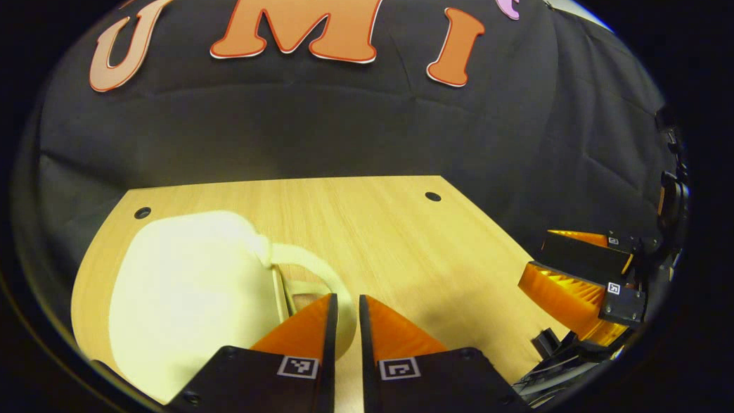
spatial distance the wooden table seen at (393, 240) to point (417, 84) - 50.9 cm
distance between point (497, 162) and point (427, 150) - 43.5 cm
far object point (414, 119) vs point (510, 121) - Point (510, 121)
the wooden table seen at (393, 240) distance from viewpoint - 57.1 cm
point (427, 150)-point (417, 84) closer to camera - Point (417, 84)
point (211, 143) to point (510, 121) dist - 113.0 cm
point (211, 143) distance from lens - 47.9 cm
